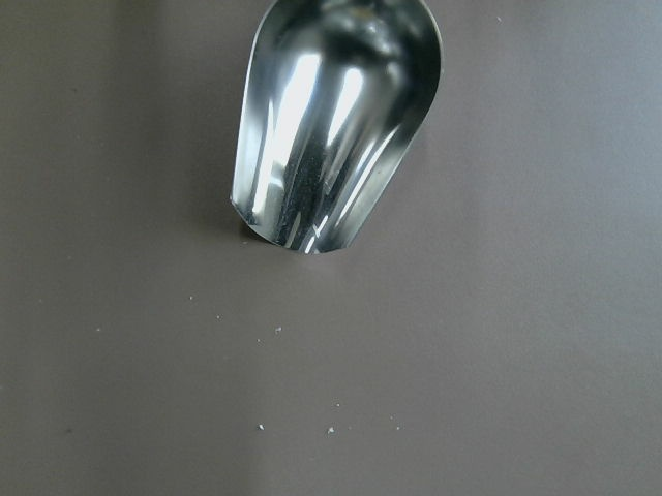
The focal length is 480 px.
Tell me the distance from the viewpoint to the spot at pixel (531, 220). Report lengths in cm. 28.5 centimeters
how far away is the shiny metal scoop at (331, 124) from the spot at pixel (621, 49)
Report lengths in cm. 18.9 centimeters
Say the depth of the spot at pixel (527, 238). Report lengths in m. 0.284 meters
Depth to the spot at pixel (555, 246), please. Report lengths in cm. 28.4 centimeters
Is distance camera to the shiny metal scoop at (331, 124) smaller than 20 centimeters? No
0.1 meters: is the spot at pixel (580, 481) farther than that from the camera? Yes
